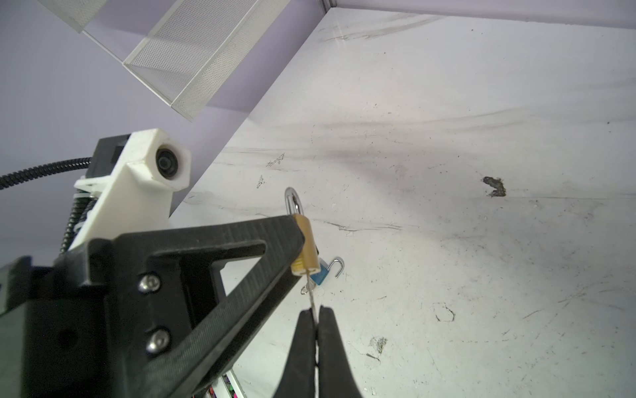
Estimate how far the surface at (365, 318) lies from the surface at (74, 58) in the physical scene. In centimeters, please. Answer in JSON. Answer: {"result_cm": 59.2}
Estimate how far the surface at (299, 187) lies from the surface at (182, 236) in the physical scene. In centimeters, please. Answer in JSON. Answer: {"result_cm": 33.1}
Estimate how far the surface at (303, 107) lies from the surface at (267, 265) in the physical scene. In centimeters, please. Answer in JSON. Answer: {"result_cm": 46.4}
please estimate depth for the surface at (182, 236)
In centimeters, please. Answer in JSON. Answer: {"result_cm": 9.7}
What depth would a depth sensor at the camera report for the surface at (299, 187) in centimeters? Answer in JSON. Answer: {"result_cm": 42.6}
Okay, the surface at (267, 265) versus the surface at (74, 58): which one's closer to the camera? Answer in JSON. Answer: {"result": "surface at (267, 265)"}
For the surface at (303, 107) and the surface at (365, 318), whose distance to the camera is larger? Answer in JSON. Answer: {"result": "surface at (303, 107)"}
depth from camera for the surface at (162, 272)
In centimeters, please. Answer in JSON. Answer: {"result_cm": 9.6}
